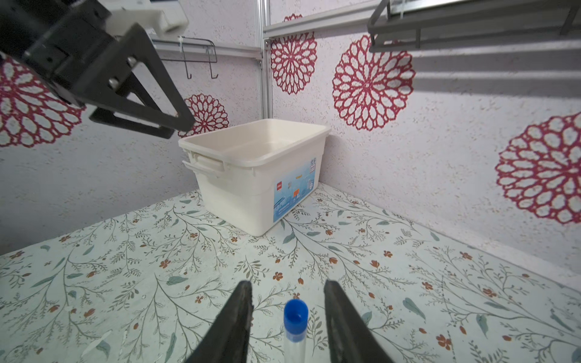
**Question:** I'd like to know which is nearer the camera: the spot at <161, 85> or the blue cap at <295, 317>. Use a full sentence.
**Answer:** Of the spot at <161, 85> and the blue cap at <295, 317>, nearest the camera position is the blue cap at <295, 317>.

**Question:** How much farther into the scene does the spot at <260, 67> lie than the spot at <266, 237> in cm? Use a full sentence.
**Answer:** The depth of the spot at <260, 67> exceeds that of the spot at <266, 237> by 29.3 cm.

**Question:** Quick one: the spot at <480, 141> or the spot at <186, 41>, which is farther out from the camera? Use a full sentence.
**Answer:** Of the spot at <186, 41> and the spot at <480, 141>, the camera is farther from the spot at <186, 41>.

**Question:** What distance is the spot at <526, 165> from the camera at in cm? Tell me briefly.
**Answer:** The spot at <526, 165> is at a depth of 35.5 cm.

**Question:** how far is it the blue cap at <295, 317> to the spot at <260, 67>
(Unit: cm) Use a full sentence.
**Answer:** In the real scene, the blue cap at <295, 317> and the spot at <260, 67> are separated by 75.0 cm, point to point.

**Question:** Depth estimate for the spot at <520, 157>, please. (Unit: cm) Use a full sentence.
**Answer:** The camera's distance to the spot at <520, 157> comes out to 35.8 cm.

